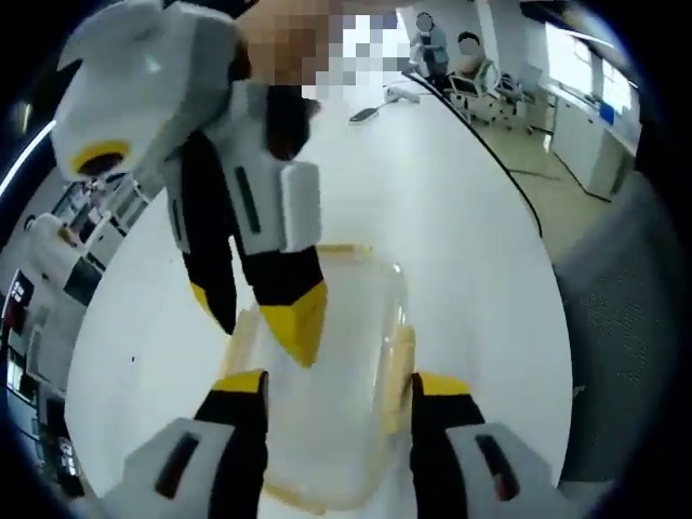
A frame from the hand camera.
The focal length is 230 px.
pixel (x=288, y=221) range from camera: 6.9 centimetres
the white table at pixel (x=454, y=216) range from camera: 25.9 centimetres
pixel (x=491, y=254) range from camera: 21.5 centimetres
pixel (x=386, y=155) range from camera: 38.3 centimetres
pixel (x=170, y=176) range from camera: 9.5 centimetres
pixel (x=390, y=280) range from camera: 23.0 centimetres
